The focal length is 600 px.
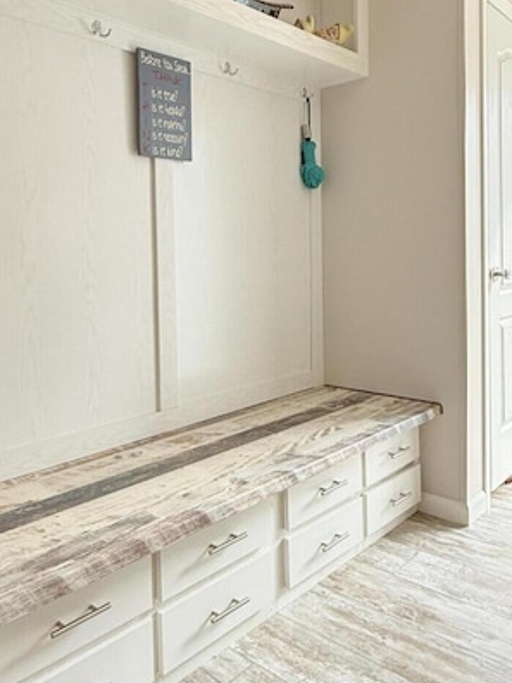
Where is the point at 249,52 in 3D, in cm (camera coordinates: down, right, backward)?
(-116, -3, -226)

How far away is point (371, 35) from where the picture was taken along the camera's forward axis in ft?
8.49

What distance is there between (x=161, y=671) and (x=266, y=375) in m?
1.28

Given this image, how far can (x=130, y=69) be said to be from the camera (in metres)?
1.98

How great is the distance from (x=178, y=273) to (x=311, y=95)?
119cm

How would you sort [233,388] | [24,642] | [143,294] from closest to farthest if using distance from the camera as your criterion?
[24,642] < [143,294] < [233,388]

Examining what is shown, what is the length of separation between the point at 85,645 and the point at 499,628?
1229mm

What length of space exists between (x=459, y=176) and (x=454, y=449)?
3.71ft

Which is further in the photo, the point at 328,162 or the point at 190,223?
the point at 328,162

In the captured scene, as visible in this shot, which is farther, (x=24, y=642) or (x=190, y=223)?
(x=190, y=223)

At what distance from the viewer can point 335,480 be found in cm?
220

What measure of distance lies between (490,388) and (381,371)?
0.47m

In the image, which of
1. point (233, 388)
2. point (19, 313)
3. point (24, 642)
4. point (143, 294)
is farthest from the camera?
point (233, 388)

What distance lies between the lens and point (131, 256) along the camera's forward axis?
2073 millimetres

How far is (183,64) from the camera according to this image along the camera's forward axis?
213 cm

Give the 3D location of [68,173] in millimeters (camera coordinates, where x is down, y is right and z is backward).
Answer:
(-546, -598, -1848)

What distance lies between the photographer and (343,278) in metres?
2.86

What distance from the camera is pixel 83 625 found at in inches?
57.3

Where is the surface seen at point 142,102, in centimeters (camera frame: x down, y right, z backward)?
(-84, -40, -199)

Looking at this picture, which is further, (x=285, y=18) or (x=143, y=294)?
(x=285, y=18)

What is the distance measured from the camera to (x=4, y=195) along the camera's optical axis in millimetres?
1704

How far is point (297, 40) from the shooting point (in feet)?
7.25

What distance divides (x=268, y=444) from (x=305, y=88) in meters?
1.67
